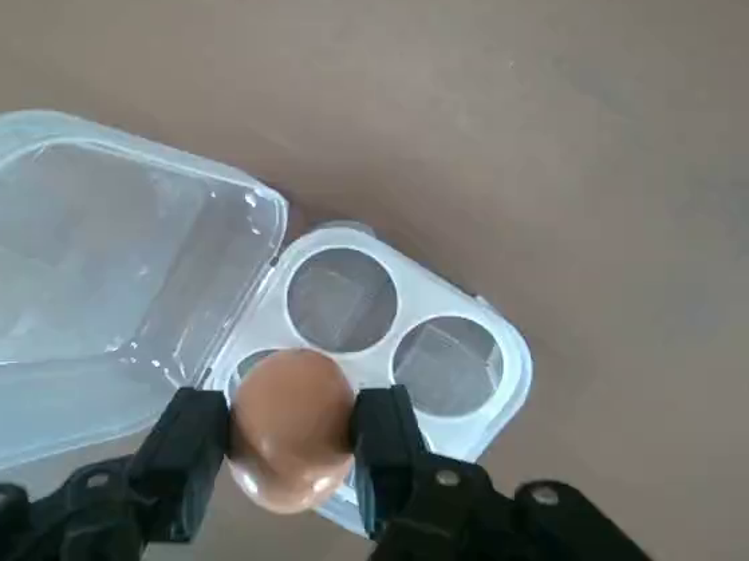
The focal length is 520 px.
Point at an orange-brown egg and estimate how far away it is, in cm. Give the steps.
Position in the image: (290, 427)
Opposite edges: (290, 513), (293, 348)
Apparent size = sqrt((293 - 290)^2 + (513 - 348)^2) = 165 px
Physical size: about 4.2 cm
Distance = focal length * physical size / apparent size = 520 * 4.2 / 165 = 13.2 cm
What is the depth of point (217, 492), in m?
0.246
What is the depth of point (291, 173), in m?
0.213
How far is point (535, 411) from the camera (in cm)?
22.5
